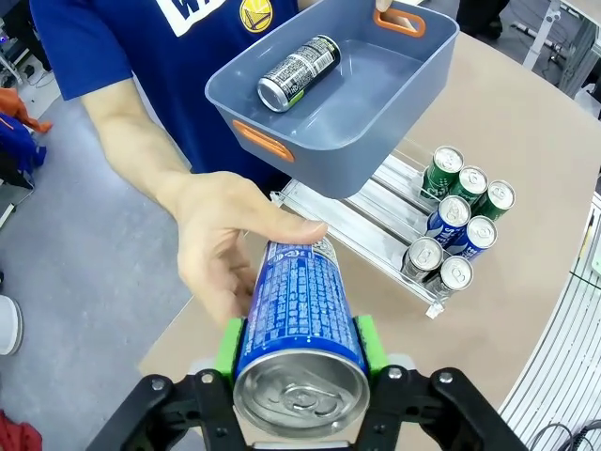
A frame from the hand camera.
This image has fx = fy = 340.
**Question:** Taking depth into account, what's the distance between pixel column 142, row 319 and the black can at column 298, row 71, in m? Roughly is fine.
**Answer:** 1.54 m

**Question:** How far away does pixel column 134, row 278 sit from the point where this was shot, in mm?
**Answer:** 1606 mm

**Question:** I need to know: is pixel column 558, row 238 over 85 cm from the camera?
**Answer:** no

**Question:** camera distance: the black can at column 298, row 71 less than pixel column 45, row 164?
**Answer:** yes

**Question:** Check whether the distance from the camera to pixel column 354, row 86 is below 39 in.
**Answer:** yes

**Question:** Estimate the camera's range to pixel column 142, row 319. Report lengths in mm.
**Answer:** 1526 mm

